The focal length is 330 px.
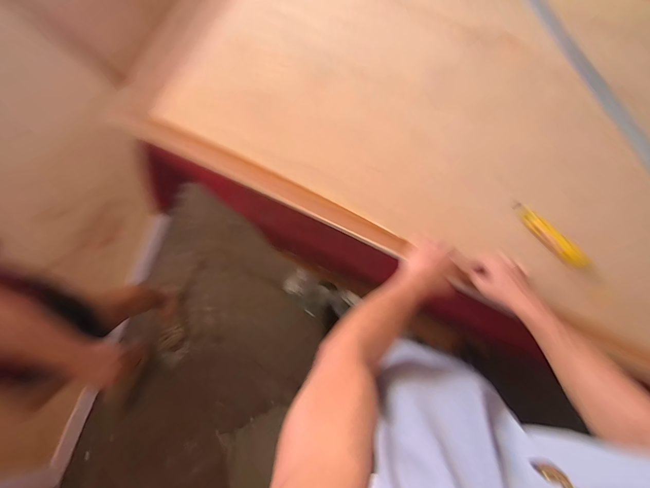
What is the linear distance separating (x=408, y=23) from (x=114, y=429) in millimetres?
1740

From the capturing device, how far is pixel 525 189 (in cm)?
66.3

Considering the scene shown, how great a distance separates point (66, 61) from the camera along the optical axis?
1.170 meters

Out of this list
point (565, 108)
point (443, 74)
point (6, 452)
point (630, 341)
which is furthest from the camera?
point (6, 452)

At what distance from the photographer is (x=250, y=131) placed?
0.731 meters

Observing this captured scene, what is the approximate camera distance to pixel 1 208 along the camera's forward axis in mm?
1092

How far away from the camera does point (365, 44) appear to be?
0.793m

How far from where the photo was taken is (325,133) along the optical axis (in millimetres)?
721

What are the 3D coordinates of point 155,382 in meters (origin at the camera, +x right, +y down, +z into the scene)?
(-0.703, 0.571, 1.352)

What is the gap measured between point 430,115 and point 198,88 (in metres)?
0.543

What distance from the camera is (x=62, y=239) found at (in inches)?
48.35

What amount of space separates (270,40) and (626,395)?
920 mm

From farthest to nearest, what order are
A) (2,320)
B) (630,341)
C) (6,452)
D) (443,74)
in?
(6,452) → (443,74) → (630,341) → (2,320)

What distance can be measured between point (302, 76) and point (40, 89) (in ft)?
3.392

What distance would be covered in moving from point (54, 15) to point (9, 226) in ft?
2.398

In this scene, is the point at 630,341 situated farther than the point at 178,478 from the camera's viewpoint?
No

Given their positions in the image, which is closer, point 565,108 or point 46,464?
point 565,108

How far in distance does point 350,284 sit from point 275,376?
2.205ft

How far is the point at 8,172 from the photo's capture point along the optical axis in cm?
110.5

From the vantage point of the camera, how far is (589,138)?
0.653 m

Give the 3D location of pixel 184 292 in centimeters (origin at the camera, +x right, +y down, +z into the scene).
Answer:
(-61.3, 21.2, 142.8)

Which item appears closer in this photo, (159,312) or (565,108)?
(565,108)

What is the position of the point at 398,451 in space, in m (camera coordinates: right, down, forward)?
(0.051, 0.144, 0.228)
